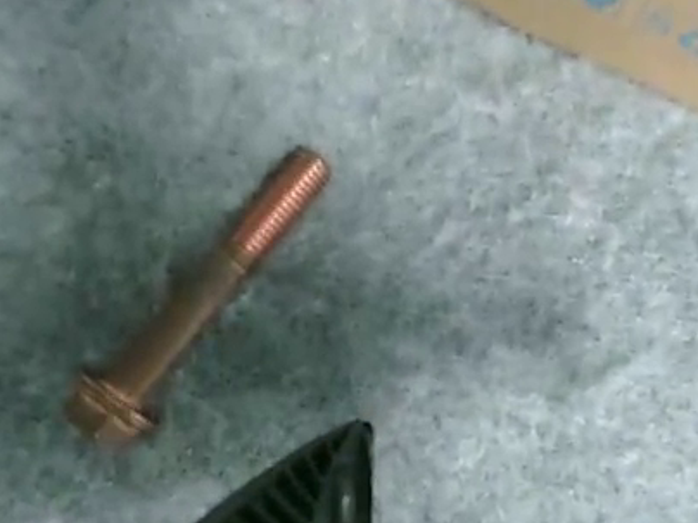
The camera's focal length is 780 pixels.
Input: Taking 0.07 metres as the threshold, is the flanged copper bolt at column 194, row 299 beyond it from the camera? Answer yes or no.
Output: Yes
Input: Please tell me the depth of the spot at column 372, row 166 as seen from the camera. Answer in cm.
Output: I'd estimate 17.6 centimetres.
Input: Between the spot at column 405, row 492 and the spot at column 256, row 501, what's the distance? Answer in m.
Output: That's roughly 0.064 metres.
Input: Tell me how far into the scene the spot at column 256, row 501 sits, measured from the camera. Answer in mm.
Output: It's roughly 104 millimetres from the lens.
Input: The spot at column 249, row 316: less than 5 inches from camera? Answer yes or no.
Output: No
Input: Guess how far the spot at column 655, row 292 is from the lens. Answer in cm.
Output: About 16.7 centimetres.
